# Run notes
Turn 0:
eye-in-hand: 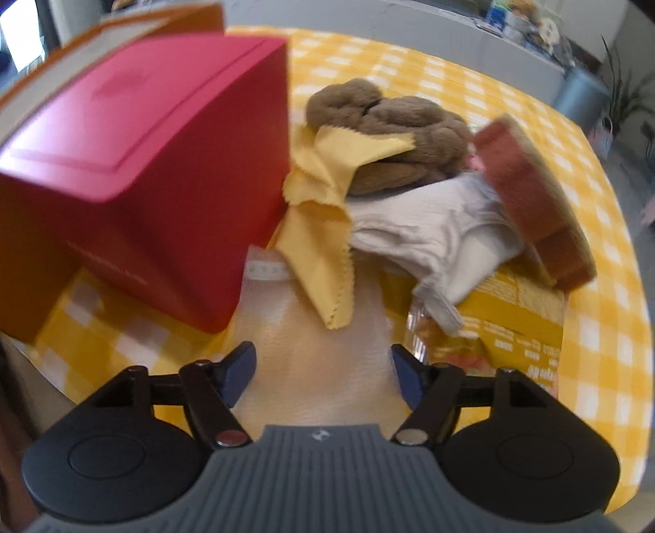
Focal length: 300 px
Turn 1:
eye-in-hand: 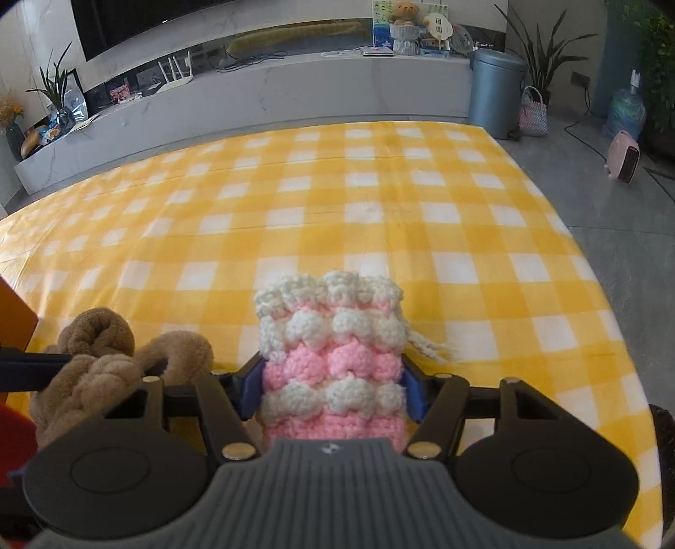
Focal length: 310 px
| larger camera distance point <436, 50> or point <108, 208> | Point <436, 50> |
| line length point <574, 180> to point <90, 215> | 1487 millimetres |
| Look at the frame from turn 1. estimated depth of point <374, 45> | 1240 millimetres |
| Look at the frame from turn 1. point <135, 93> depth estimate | 1339 millimetres |
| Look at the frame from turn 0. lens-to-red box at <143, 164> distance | 74 millimetres |
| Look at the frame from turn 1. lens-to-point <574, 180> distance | 963 millimetres |
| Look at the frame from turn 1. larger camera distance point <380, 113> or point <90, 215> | Point <380, 113> |
